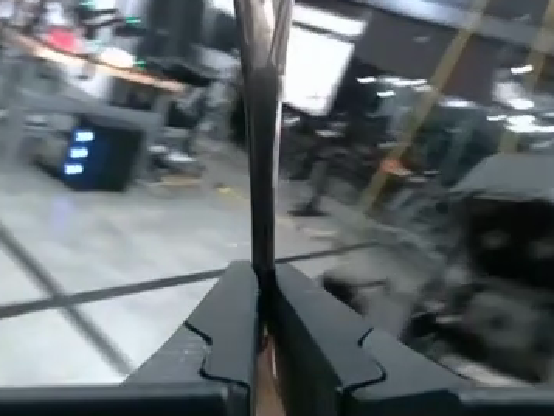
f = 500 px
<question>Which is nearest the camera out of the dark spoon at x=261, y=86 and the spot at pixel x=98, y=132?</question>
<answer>The dark spoon at x=261, y=86.</answer>
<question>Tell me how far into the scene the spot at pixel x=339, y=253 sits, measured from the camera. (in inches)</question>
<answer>166.3 in.</answer>
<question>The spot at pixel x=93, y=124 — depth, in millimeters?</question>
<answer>3137 mm.</answer>
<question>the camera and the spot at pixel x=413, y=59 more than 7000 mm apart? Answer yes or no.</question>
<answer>No.</answer>
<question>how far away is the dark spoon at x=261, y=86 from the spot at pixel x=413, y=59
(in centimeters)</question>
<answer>511.6 cm.</answer>
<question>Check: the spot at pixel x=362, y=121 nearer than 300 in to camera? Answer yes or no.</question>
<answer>Yes.</answer>
